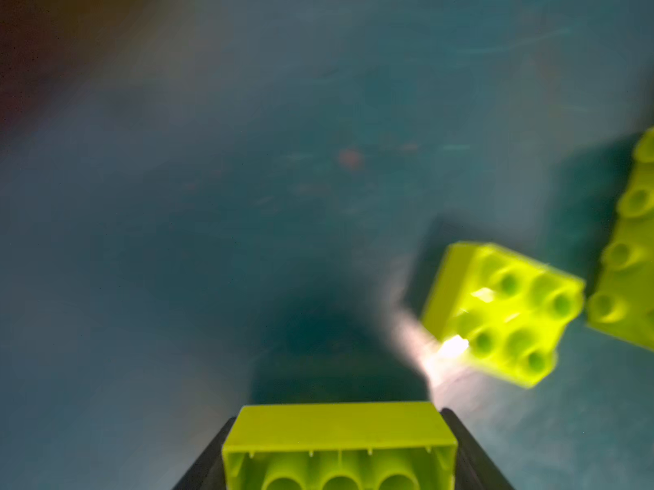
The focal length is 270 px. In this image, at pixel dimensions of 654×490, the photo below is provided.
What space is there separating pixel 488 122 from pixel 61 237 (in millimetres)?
147

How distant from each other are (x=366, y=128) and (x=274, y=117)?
0.030m

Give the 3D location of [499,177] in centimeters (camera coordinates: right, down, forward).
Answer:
(5.8, -2.1, 9.1)

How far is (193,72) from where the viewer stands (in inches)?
3.53

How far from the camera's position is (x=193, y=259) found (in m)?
0.095

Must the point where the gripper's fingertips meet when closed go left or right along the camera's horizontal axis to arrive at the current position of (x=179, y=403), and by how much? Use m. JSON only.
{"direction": "left", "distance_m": 0.057}

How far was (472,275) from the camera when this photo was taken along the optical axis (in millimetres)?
74

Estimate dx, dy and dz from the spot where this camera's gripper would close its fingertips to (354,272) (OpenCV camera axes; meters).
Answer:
(0.007, -0.044, 0.001)

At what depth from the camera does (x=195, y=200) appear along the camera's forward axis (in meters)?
0.093

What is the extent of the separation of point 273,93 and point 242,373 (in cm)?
9.0

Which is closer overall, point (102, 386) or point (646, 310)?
point (646, 310)

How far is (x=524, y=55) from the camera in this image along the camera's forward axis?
0.087 m

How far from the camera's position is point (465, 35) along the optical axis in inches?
3.43

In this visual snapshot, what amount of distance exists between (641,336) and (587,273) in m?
0.023

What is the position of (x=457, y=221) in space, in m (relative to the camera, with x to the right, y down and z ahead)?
(0.045, -0.007, 0.093)

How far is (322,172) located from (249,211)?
1.08 inches

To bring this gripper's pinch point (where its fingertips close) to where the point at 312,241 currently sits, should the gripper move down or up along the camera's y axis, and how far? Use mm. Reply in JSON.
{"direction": "up", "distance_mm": 54}

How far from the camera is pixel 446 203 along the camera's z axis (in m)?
0.092

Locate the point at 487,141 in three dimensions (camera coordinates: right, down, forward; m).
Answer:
(0.053, -0.032, 0.090)

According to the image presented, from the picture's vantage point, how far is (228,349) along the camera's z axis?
98 mm

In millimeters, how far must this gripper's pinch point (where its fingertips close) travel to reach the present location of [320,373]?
12

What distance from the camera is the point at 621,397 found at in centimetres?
9.8

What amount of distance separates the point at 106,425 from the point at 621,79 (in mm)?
211
